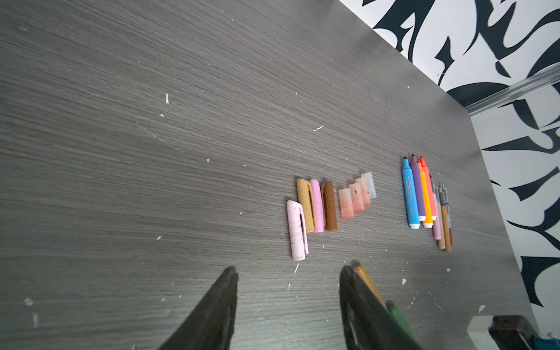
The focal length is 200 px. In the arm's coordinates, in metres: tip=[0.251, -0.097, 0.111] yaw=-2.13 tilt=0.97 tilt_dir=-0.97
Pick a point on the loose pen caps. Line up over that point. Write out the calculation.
Loose pen caps: at (319, 206)
Going straight down, the gripper lands at: (228, 268)
Offset right in the picture: about 0.097 m
Offset up in the picture: about 0.060 m
Picture right, in the arm's axes = (cos(yaw), sin(yaw)) = (cos(-2.13), sin(-2.13)) = (-0.531, -0.848)
Picture up, in the arm's axes = (-sin(yaw), cos(yaw)) = (0.848, -0.531)
Move = offset right * picture right + offset up * picture up = 0.097 * (-0.531, -0.848) + 0.060 * (0.848, -0.531) = (-0.001, -0.114) m
Target = tip + move = (0.251, -0.097) + (-0.001, -0.114) = (0.250, -0.211) m
Length of the move = sqrt((-0.001)^2 + (-0.114)^2) = 0.114 m
Lined up already (within 0.02 m)? 0.114 >= 0.02, so no
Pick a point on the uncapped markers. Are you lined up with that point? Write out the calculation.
Uncapped markers: at (424, 197)
Going straight down, the gripper lands at: (228, 268)
Offset right in the picture: about 0.340 m
Offset up in the picture: about 0.097 m
Picture right, in the arm's axes = (cos(yaw), sin(yaw)) = (cos(-2.13), sin(-2.13)) = (-0.531, -0.848)
Picture up, in the arm's axes = (-sin(yaw), cos(yaw)) = (0.848, -0.531)
Move = offset right * picture right + offset up * picture up = 0.340 * (-0.531, -0.848) + 0.097 * (0.848, -0.531) = (-0.098, -0.340) m
Target = tip + move = (0.251, -0.097) + (-0.098, -0.340) = (0.153, -0.437) m
Length of the move = sqrt((-0.098)^2 + (-0.340)^2) = 0.354 m
Lined up (within 0.02 m)? 0.354 >= 0.02, so no
